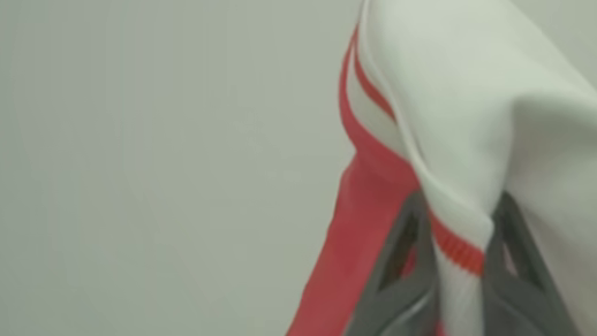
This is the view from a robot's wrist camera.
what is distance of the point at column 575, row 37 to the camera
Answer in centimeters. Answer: 77.0
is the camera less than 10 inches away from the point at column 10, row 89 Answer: no
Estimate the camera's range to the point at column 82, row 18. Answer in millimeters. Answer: 646
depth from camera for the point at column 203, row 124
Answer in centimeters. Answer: 67.5
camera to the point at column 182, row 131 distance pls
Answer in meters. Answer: 0.672
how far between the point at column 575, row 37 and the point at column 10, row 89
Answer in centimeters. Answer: 70.1
